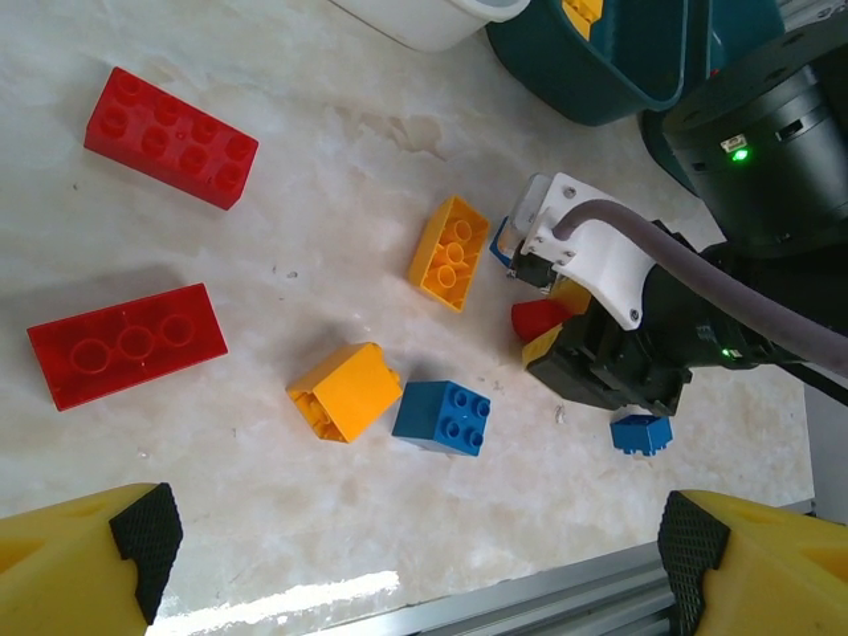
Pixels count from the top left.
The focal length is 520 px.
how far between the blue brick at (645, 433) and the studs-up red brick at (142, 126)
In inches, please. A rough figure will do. 14 in
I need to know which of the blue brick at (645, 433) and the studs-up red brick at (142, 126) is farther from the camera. the blue brick
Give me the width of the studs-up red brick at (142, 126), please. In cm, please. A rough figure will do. 3 cm
